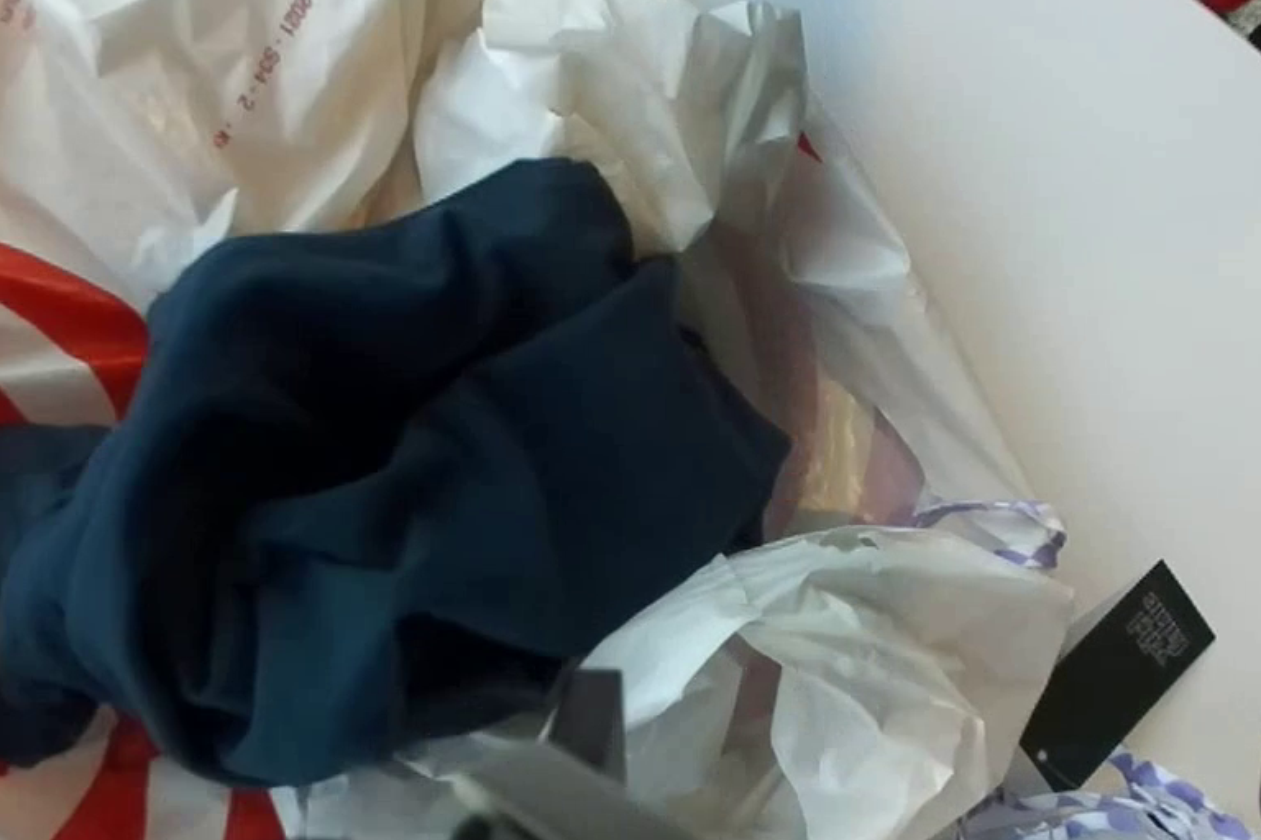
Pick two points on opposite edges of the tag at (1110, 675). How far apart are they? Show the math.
True size ~ 8.6 cm
Endpoints: (1036, 760), (1184, 593)
Apparent size = sqrt((1184 - 1036)**2 + (760 - 593)**2) = 223 px
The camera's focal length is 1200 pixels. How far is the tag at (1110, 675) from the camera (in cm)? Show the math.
Depth = focal length * true size / apparent size = 1200 * 8.6 / 223 = 46.3 cm
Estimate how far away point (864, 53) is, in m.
0.434
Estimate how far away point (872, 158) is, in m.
0.438
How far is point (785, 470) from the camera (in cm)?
43.4
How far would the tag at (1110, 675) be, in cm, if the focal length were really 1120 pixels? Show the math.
Depth = focal length * true size / apparent size = 1120 * 8.6 / 223 = 43.2 cm
